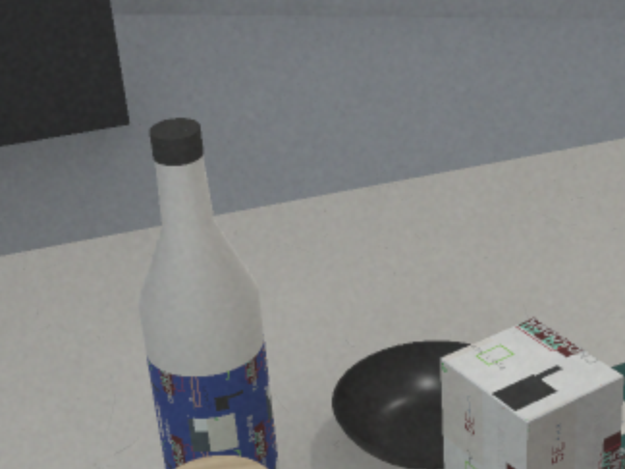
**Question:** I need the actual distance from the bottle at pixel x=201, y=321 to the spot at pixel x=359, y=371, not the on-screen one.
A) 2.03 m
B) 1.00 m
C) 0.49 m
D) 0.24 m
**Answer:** D

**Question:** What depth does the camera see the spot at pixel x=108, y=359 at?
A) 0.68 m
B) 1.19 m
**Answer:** B

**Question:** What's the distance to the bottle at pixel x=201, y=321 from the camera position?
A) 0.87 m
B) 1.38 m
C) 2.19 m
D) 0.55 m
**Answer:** A

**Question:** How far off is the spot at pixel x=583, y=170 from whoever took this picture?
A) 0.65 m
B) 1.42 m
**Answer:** B

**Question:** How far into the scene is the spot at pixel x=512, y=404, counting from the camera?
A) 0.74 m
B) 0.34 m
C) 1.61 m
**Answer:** A

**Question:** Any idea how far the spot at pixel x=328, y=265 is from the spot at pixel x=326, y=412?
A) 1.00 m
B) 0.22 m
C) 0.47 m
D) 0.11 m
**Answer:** B

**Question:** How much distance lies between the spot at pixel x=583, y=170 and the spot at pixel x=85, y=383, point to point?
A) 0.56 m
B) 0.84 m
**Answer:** A

